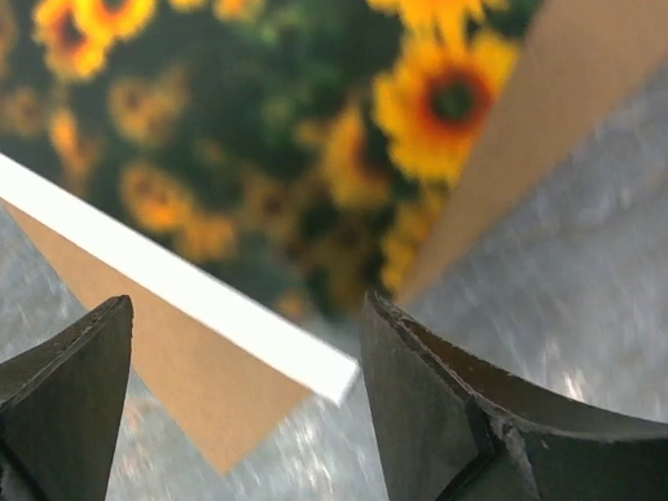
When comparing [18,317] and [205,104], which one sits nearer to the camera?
[205,104]

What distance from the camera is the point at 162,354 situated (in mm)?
216

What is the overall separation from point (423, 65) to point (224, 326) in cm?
11.4

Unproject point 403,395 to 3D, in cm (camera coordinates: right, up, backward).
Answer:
(1.3, -2.7, -10.9)

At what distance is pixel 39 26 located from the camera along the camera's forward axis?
223 millimetres

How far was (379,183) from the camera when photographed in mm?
188

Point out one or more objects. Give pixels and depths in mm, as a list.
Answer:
- backing board (600, 49): 171 mm

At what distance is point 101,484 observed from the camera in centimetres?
11.2

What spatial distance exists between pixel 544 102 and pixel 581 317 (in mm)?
65

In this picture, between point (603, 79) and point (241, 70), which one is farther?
point (241, 70)

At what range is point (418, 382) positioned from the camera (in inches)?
3.95

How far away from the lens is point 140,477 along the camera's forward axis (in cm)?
22.4

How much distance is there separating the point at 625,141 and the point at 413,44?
6.8cm

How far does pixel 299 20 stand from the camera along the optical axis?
0.632 feet

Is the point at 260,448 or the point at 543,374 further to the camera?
the point at 260,448

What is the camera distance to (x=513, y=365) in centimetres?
18.3

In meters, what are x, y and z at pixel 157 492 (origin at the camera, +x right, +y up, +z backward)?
(-0.073, -0.100, -0.223)

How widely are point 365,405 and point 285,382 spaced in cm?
2.9
